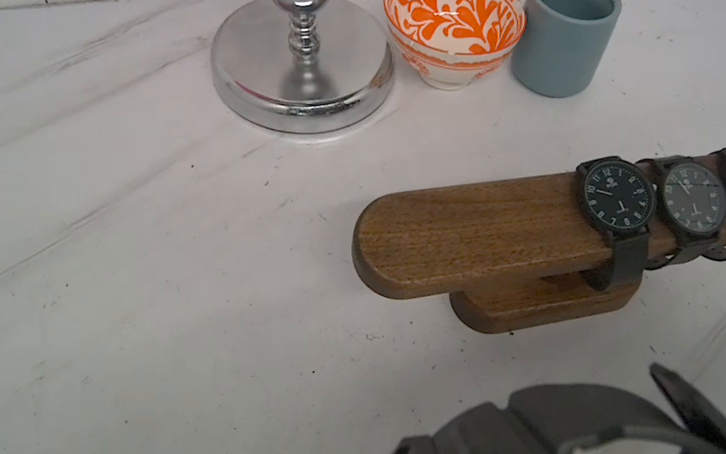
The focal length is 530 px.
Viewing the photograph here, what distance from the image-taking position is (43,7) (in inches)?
18.85

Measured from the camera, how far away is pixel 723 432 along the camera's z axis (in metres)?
0.089

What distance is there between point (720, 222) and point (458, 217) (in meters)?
0.142

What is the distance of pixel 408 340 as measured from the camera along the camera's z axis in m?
0.318

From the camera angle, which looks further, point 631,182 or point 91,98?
point 91,98

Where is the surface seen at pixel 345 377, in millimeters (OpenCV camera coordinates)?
(-7, 80, 305)

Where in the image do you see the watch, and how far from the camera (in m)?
(575, 431), 0.077 m

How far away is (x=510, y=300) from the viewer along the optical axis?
0.308 metres

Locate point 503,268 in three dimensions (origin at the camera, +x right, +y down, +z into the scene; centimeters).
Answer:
(7.0, 1.9, 25.6)

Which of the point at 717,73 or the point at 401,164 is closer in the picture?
the point at 401,164

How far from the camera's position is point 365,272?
25.2 cm

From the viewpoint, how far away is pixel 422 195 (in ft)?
0.882

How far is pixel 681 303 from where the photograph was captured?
337 millimetres

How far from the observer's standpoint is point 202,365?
1.003ft

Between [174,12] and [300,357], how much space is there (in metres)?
0.321

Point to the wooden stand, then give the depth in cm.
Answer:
[483, 232], 26.1 cm

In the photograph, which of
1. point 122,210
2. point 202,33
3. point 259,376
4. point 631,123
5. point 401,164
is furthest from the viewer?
point 202,33

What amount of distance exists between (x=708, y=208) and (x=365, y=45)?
27.6 cm

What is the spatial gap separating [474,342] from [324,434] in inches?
3.94
